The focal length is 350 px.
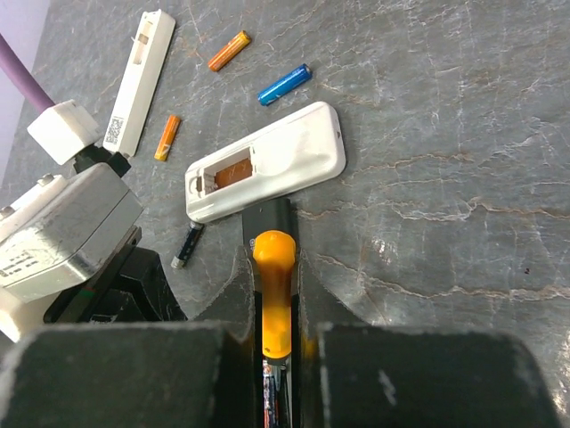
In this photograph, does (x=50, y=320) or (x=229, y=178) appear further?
(x=229, y=178)

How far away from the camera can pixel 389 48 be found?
209 mm

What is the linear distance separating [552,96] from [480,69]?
3.6 centimetres

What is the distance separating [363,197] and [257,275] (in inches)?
4.07

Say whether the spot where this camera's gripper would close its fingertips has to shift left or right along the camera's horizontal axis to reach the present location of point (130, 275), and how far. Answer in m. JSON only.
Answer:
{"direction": "left", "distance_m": 0.070}

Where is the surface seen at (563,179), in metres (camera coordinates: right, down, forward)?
(0.122, -0.015, 0.150)

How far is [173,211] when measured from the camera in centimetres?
30.6

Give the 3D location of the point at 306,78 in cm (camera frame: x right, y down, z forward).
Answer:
(1.6, -9.3, 23.9)

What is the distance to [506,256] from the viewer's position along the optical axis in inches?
6.20

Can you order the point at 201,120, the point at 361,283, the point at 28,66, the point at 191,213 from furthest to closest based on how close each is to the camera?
1. the point at 28,66
2. the point at 201,120
3. the point at 191,213
4. the point at 361,283

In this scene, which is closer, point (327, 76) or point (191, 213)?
point (327, 76)

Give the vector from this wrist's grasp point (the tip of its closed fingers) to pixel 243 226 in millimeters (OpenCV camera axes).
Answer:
(-25, -10, 90)

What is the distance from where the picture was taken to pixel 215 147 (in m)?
0.288

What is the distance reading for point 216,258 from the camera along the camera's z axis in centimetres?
26.5

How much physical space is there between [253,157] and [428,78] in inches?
4.51

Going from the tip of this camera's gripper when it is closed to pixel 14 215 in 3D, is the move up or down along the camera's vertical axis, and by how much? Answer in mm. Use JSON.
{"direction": "up", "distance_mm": 18}

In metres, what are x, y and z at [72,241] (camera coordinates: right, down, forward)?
(-0.066, 0.008, 0.108)

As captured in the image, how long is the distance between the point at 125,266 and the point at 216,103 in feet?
0.580

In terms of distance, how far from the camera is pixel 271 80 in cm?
26.3

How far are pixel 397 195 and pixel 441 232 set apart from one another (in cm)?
3.0

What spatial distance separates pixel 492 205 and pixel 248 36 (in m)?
0.228

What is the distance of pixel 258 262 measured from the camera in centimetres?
12.7

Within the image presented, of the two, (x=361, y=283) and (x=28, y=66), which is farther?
(x=28, y=66)

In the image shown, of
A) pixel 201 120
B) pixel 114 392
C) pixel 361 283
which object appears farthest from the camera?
pixel 201 120

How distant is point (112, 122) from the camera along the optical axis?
357mm

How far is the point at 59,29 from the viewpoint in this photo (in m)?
0.567

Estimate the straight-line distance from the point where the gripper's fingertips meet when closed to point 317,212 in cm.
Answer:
7.7
